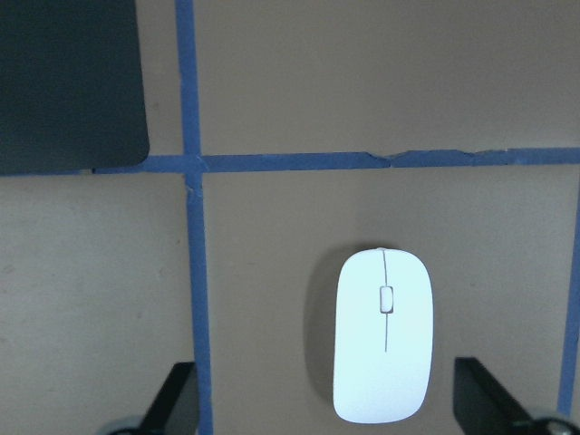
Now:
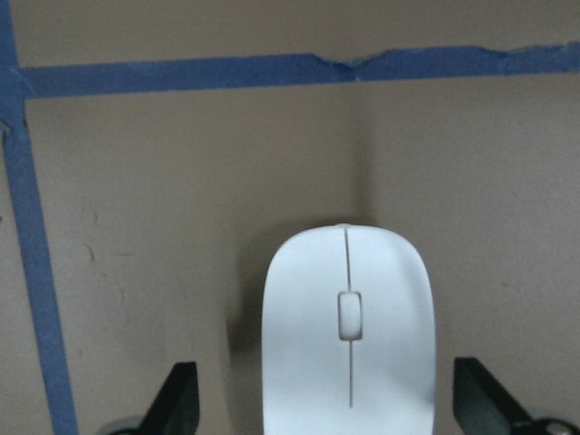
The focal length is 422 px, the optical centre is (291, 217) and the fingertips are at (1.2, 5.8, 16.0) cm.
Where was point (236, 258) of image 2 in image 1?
[316, 266]
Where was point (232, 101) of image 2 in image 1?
[320, 177]
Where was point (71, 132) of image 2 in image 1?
[227, 192]
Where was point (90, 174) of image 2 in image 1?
[235, 216]
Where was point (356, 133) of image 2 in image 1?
[389, 196]
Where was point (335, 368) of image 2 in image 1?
[377, 329]
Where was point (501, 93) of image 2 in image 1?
[471, 176]
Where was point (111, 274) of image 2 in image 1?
[241, 275]
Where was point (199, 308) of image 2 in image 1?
[292, 296]
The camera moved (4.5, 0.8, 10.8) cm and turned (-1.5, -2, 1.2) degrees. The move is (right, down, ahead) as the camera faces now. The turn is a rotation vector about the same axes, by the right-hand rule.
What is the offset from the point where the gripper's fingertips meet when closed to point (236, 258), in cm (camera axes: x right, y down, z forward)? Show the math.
Match in image 1: (316, 266)
Lens distortion: small
With the camera's turn undone = (316, 266) rotated by (1.5, 2, -1.2) degrees = (332, 254)
Parallax in x = 332 − 236 = 96 px
Pixels from centre = 332 − 291 = 41 px
Depth = (focal length × move right − pixels from centre × move ahead) ÷ parallax = (422 × 4.5 − 41 × 10.8) ÷ 96 = (1899 − 442.8) ÷ 96 = 1456.2 ÷ 96 = 15.2 cm
Right of the camera = (x − centre x) × depth ÷ focal length = (236 − 291) × 15.2 ÷ 422 = -2.0 cm
Down from the camera = (y − centre y) × depth ÷ focal length = (258 − 217) × 15.2 ÷ 422 = 1.5 cm
Offset = (right, down, depth) − fingertips = (-2.0, 1.5, 15.2) − (1.2, 5.8, 16.0) = (-3.2, -4.3, -0.8) cm
Is that point where the fingertips would close? no
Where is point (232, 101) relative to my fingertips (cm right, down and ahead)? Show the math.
Match in image 1: (320, 177)
Lens distortion: small
With the camera's turn undone = (320, 177) rotated by (1.5, 2, -1.2) degrees = (334, 165)
Parallax in x = 334 − 232 = 102 px
Pixels from centre = 334 − 291 = 43 px
Depth = (focal length × move right − pixels from centre × move ahead) ÷ parallax = (422 × 4.5 − 43 × 10.8) ÷ 102 = (1899 − 464.4) ÷ 102 = 1434.6 ÷ 102 = 14.1 cm
Right of the camera = (x − centre x) × depth ÷ focal length = (232 − 291) × 14.1 ÷ 422 = -2.0 cm
Down from the camera = (y − centre y) × depth ÷ focal length = (101 − 217) × 14.1 ÷ 422 = -3.9 cm
Offset = (right, down, depth) − fingertips = (-2.0, -3.9, 14.1) − (1.2, 5.8, 16.0) = (-3.2, -9.7, -1.9) cm
Is that point where the fingertips would close? no
